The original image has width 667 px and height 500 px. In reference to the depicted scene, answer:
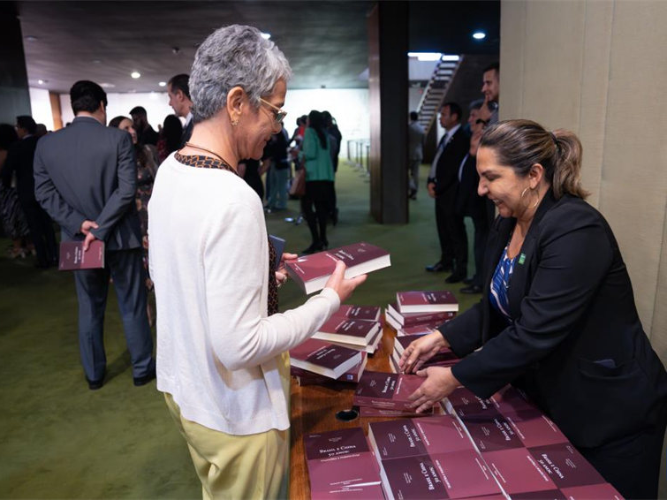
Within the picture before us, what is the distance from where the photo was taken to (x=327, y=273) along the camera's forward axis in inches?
53.5

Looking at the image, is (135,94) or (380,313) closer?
(380,313)

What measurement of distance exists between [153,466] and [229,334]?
1906 millimetres

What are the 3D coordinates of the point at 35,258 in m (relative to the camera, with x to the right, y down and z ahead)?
(-3.86, 0.11, 6.88)

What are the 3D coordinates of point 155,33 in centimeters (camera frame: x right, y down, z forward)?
(-351, -429, 1041)

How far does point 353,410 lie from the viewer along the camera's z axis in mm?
1425

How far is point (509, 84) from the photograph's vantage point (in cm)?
283

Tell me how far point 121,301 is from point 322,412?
2255mm

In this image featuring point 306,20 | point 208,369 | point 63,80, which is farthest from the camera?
point 63,80

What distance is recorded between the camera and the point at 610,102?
187 cm

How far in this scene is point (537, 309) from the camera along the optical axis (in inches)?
49.0

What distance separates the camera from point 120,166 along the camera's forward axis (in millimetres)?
3029

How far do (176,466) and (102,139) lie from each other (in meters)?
1.81

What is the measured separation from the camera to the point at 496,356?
127 centimetres

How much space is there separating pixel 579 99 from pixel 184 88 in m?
2.32

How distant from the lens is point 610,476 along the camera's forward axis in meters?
1.34

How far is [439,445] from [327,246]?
543 centimetres

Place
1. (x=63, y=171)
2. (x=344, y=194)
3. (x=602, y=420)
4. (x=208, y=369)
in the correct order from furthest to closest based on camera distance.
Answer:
(x=344, y=194) → (x=63, y=171) → (x=602, y=420) → (x=208, y=369)

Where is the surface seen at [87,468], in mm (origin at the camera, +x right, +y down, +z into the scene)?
(-1177, 1046, 2527)

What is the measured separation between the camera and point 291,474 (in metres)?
1.20

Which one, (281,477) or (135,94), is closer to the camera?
(281,477)

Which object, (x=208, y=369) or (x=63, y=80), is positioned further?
(x=63, y=80)

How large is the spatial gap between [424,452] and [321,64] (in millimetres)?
15715
